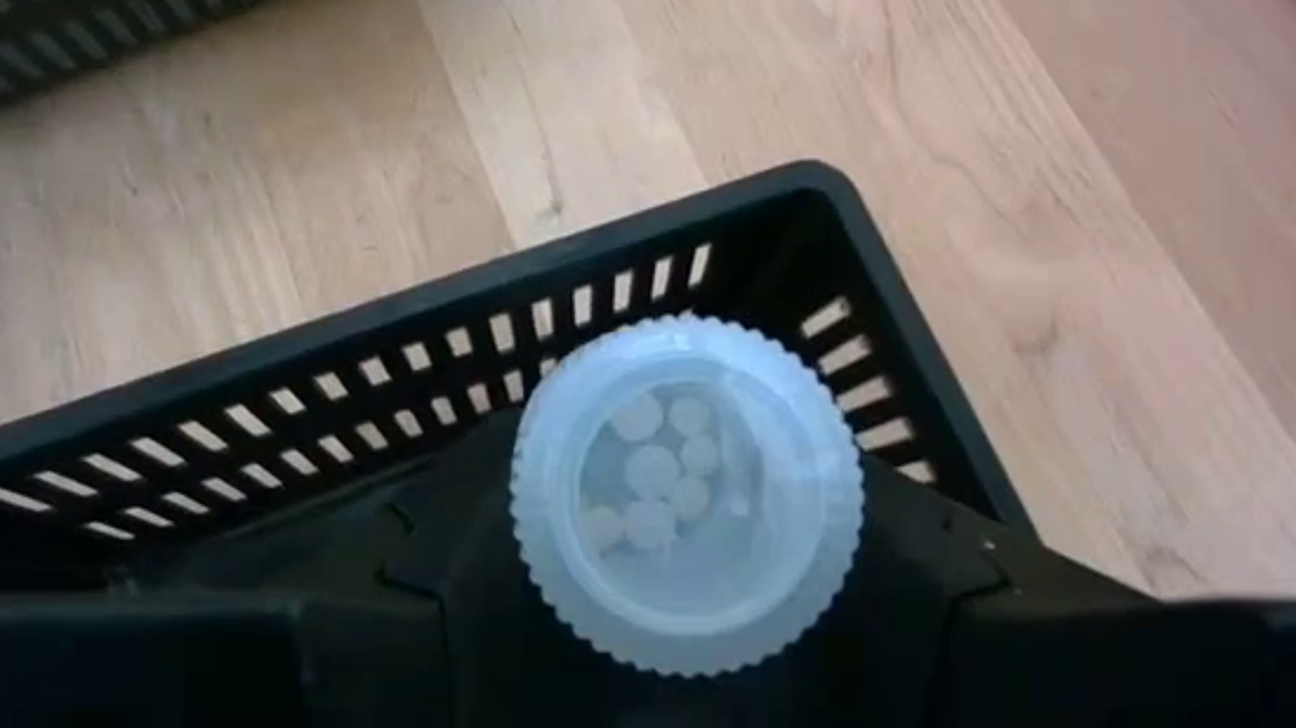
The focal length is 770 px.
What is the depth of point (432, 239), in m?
0.17
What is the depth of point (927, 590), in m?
0.06
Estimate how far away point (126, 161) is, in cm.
17.1
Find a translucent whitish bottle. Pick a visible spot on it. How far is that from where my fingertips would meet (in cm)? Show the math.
Where the fingertips would meet: pixel (643, 446), depth ≈ 10.9 cm
Translucent whitish bottle: pixel (689, 493), depth ≈ 6.3 cm
Ahead = object depth - fingertip depth = 6.3 - 10.9 = -4.6 cm
Right of the fingertips ≈ -0.1 cm
Down from the fingertips ≈ -0.4 cm
Total distance = √(ahead² + right² + down²) = √((-4.6)² + (-0.1)² + (-0.4)²) = 4.6 cm
